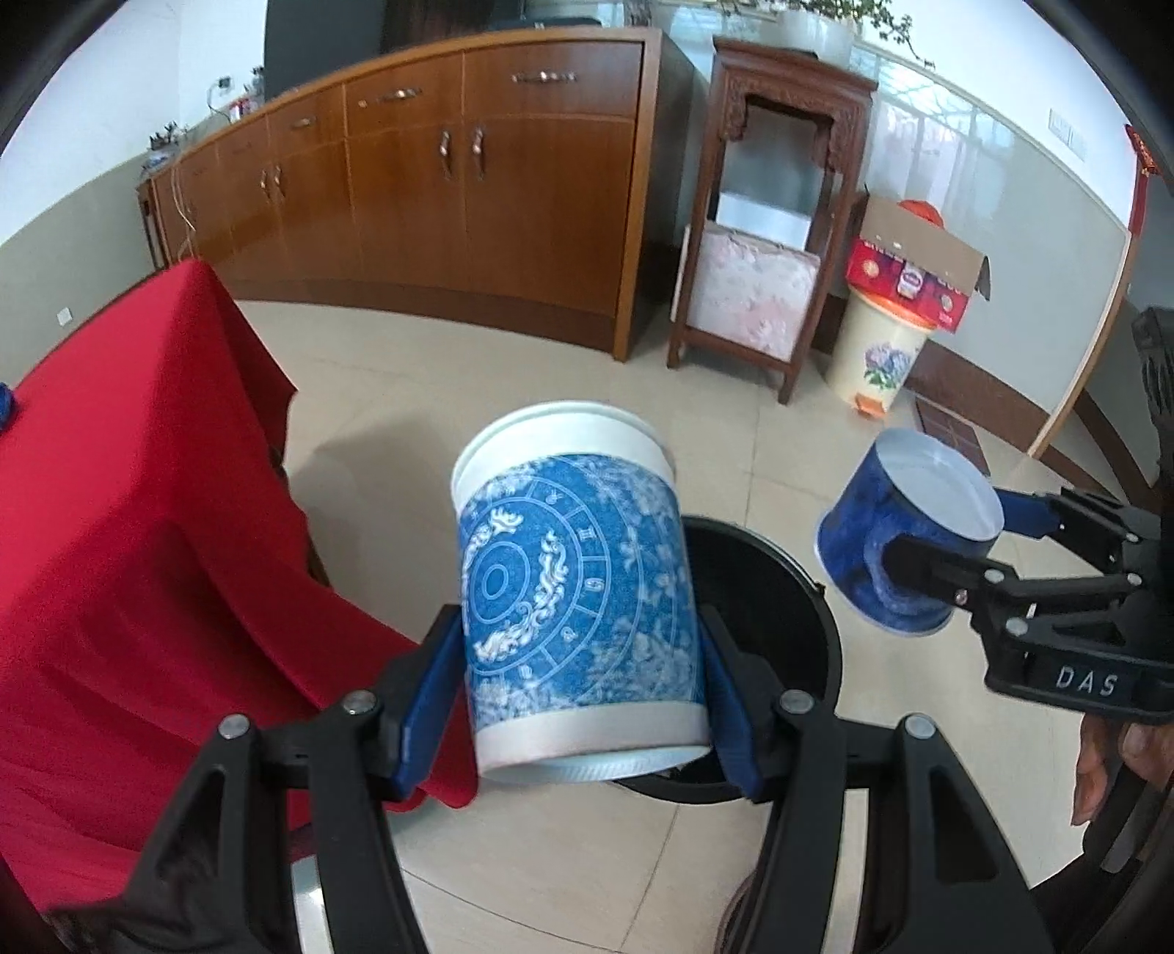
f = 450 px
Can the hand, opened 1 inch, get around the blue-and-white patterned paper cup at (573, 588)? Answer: no
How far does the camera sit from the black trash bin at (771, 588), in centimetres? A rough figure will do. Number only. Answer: 38
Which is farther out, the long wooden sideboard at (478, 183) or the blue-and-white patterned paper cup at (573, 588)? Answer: long wooden sideboard
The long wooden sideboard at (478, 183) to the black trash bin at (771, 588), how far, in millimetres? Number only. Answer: 968
